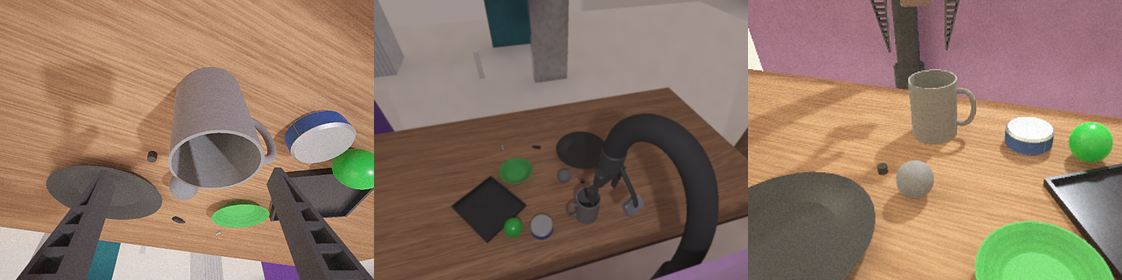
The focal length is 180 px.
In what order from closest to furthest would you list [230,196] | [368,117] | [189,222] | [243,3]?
[243,3] → [368,117] → [230,196] → [189,222]

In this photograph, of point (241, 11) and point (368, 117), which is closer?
point (241, 11)

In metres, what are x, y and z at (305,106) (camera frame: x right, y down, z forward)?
(0.168, -0.048, 0.257)

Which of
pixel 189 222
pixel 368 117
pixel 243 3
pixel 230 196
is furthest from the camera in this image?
pixel 189 222

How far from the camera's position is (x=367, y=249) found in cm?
74.1

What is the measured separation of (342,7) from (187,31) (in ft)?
0.499

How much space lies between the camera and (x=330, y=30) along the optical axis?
0.189m

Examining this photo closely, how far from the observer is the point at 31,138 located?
0.315 meters

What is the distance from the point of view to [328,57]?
0.685ft

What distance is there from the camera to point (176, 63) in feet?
0.716

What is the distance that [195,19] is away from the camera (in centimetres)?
18.6

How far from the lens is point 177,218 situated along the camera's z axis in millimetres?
530

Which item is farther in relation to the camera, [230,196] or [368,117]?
[230,196]

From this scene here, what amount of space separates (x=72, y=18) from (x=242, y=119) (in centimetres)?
19.8

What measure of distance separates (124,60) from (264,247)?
0.832m

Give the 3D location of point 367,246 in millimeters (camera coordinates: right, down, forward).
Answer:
(696, 411, 707)

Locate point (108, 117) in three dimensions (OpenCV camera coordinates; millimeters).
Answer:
(-119, -34, 279)

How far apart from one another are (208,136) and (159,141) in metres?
0.094

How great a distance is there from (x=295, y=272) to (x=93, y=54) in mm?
1739

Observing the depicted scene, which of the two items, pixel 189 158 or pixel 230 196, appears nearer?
pixel 189 158

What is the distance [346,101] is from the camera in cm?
25.0

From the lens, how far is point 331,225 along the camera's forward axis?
1.844ft

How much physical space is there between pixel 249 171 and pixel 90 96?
0.226 m
